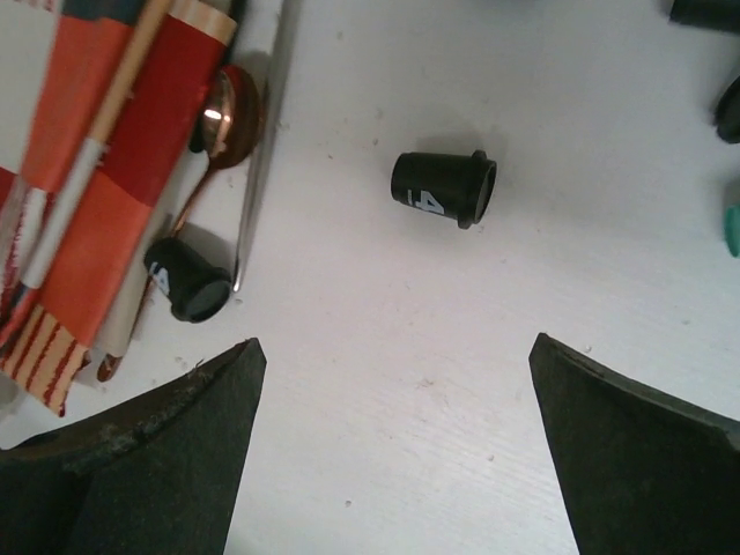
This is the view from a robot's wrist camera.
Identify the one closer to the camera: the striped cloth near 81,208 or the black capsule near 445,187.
I'd say the black capsule.
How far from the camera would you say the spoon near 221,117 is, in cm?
It's 23.5cm away.
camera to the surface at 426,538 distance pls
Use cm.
The depth is 25.7cm.
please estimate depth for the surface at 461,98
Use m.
About 0.225m.
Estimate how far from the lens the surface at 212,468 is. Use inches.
Its depth is about 4.0in.
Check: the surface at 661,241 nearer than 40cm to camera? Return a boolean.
true
